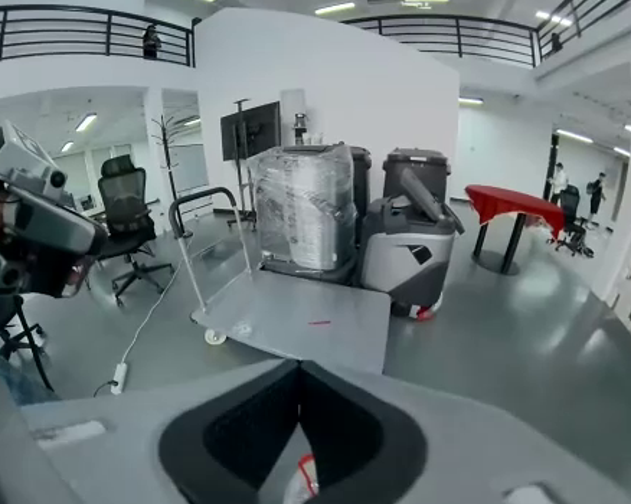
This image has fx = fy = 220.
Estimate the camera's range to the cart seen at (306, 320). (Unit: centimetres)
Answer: 115.3 cm
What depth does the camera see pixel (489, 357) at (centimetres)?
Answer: 105.4 cm
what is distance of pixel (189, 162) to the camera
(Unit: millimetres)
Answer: 3744 mm
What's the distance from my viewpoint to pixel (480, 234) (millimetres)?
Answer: 2106 mm
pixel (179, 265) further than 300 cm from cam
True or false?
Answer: false
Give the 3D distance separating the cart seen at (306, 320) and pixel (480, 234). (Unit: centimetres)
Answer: 216.9 cm
